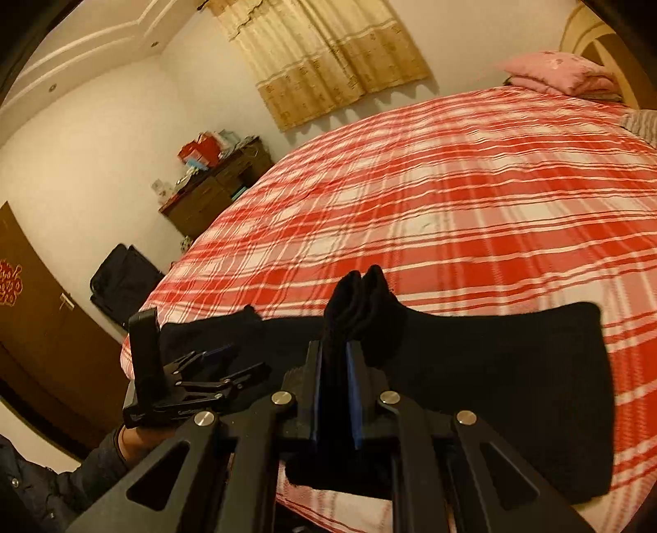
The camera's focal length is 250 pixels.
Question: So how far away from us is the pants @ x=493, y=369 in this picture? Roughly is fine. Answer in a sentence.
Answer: Along the camera's viewing axis, the pants @ x=493, y=369 is 15 centimetres out.

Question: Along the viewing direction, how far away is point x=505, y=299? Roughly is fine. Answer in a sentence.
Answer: From the viewpoint of this photo, point x=505, y=299 is 19 centimetres away.

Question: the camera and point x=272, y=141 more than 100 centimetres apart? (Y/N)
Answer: Y

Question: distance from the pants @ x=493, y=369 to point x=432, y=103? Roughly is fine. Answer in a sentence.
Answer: In the real scene, the pants @ x=493, y=369 and point x=432, y=103 are separated by 127 centimetres, point to point.

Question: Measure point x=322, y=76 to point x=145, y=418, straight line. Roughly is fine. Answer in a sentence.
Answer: Point x=322, y=76 and point x=145, y=418 sit about 245 centimetres from each other.

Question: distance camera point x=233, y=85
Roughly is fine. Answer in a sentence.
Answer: The range from the camera to point x=233, y=85 is 193 centimetres.

